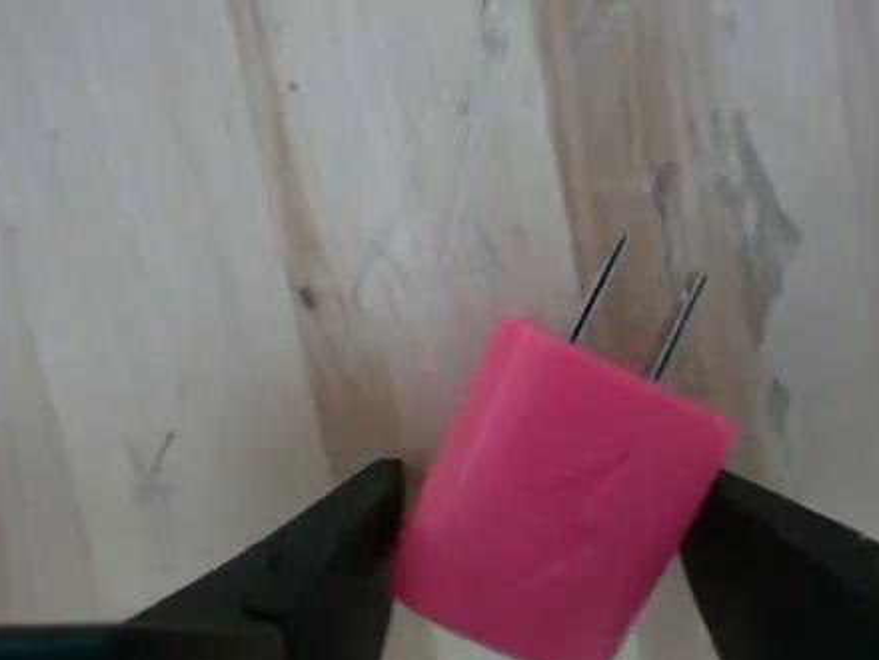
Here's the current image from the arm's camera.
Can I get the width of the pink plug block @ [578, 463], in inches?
1.4 in

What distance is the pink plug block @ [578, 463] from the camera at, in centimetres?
8.5 cm

